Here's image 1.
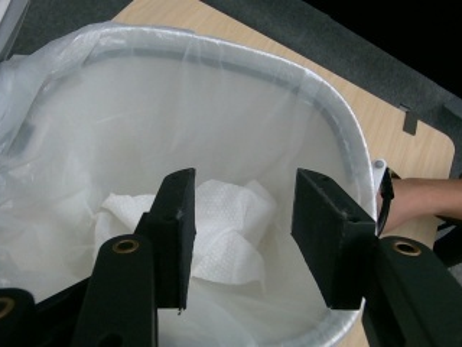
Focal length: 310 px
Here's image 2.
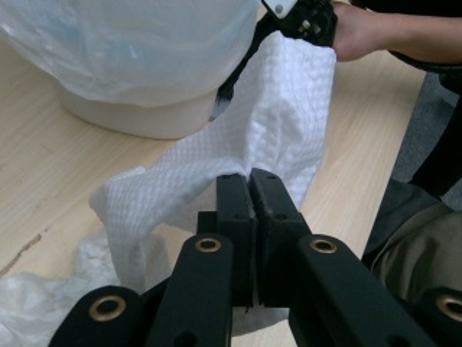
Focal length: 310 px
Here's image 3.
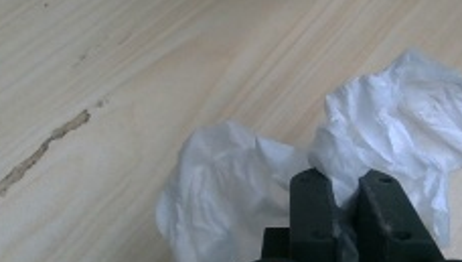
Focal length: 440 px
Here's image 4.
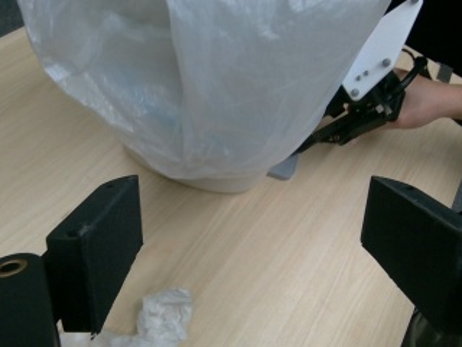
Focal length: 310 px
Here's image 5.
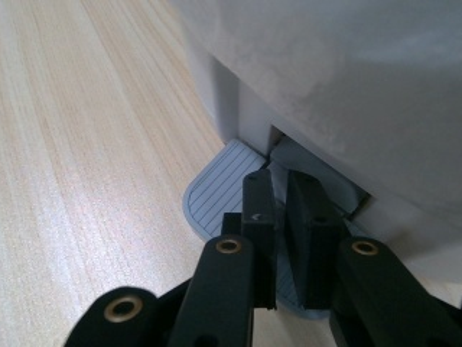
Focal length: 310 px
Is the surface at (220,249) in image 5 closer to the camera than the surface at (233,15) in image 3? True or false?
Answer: True
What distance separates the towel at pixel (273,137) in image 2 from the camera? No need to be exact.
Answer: 5 in
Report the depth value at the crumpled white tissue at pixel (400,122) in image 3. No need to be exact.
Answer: 5 in
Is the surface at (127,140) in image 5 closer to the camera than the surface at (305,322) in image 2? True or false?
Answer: False
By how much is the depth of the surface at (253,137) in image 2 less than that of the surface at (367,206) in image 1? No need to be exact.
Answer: 2 in
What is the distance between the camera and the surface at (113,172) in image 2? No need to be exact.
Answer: 12 in
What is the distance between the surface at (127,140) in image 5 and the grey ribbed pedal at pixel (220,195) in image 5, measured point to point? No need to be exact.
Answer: 2 in
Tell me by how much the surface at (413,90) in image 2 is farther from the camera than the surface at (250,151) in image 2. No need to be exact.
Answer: 13 in
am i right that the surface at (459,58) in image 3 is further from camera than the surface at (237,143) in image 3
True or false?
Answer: True
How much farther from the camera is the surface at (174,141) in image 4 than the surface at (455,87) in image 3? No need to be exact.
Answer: 3 in
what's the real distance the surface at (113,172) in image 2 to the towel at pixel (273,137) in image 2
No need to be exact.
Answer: 9 in
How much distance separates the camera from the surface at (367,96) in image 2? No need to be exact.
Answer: 17 in
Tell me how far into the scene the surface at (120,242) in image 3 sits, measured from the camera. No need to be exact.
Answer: 7 in
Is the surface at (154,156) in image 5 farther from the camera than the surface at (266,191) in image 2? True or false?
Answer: True
